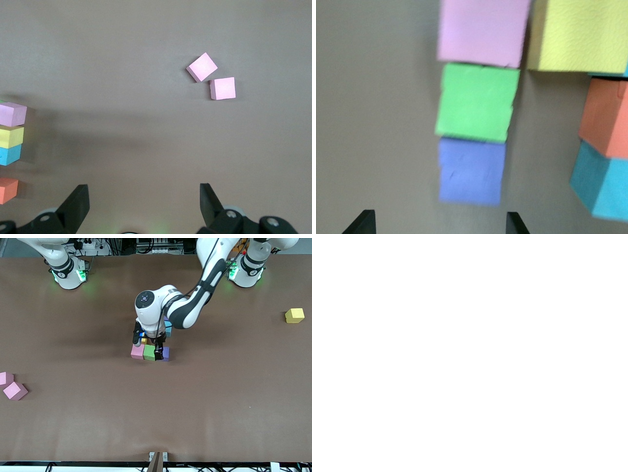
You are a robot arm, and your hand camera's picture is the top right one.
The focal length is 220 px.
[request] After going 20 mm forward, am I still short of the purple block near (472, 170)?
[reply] yes
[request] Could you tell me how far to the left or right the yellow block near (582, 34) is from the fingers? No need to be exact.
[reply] About 10 cm right.
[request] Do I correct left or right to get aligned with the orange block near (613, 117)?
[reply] Going by the photo, right.
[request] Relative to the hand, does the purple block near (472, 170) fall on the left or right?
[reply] Right, no doubt.
